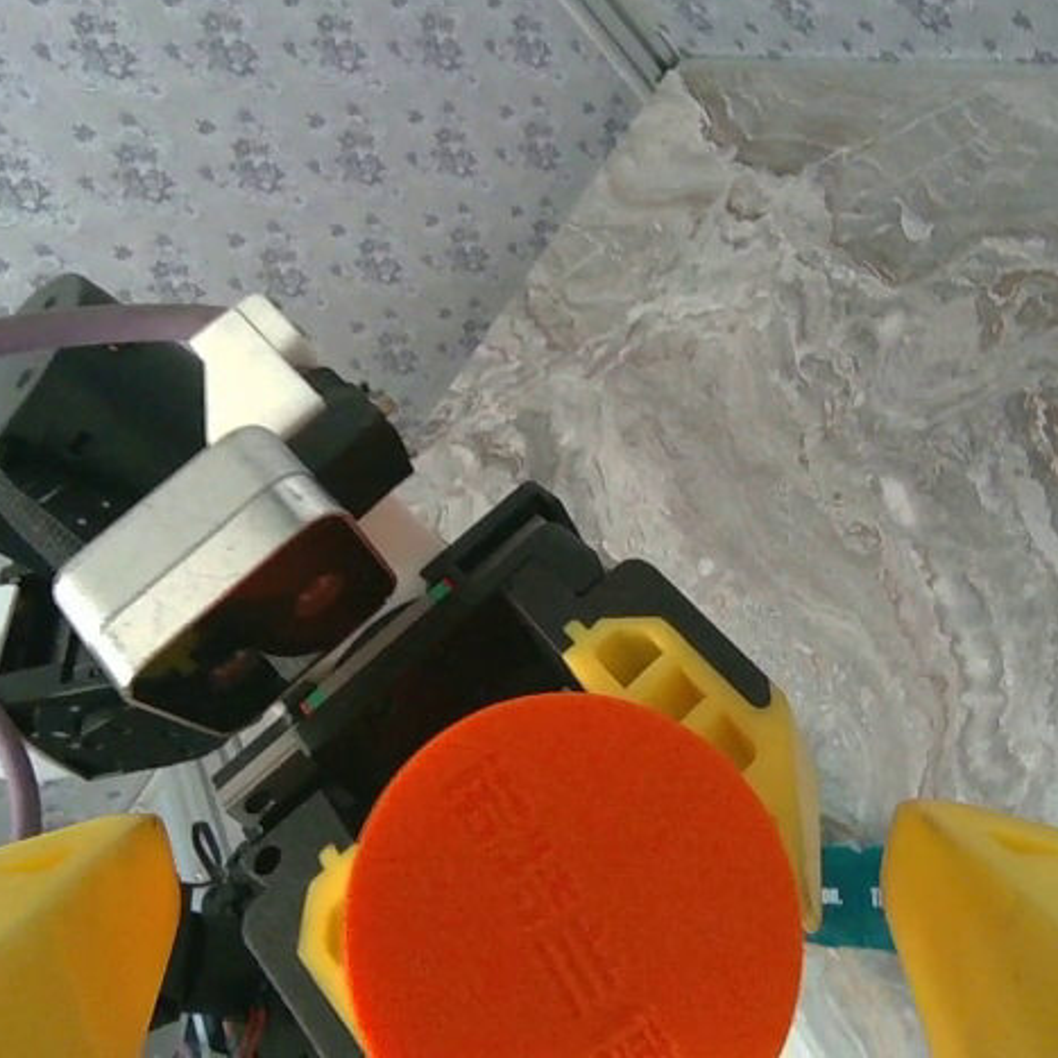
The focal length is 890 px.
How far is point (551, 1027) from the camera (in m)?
0.089
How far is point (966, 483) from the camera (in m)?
0.433
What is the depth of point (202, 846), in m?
0.686
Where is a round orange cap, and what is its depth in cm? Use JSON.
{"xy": [572, 877], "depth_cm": 9.3}
